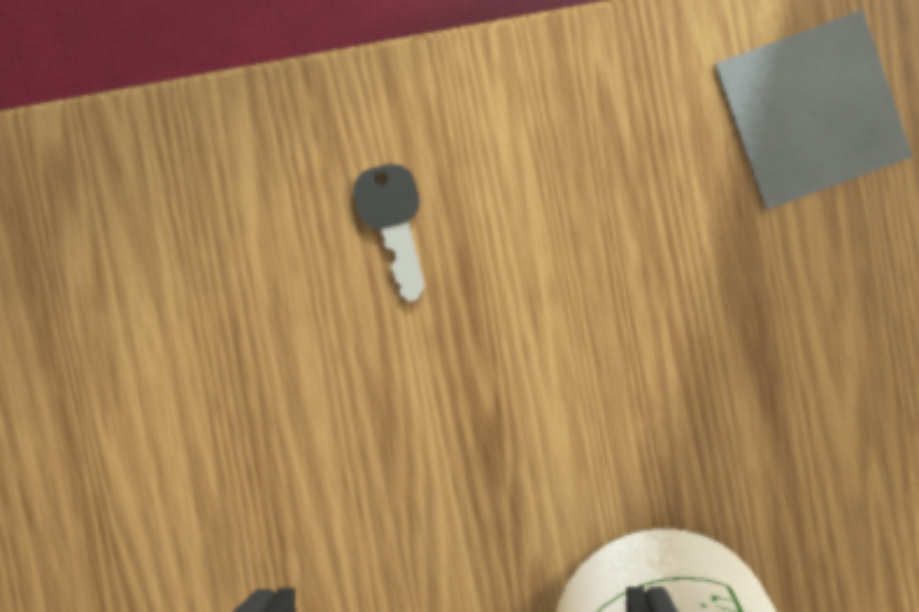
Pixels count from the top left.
In the end effector frame, the vertical misalignment between the approach axis and the tile is 60 mm up.
Pointing the fingers straight at the key calls for a shift of 34 mm left and 28 mm up.
Taken left-right from the claw, the tile is located 88 mm right.
The remaining forward travel before the fingers are even with point (620,129) is 209 mm.
Getting the TCP in line with point (620,129) takes 32 mm right and 54 mm up.
Relative to the jaws, the side-to-side position of point (415,415) is 29 mm left.
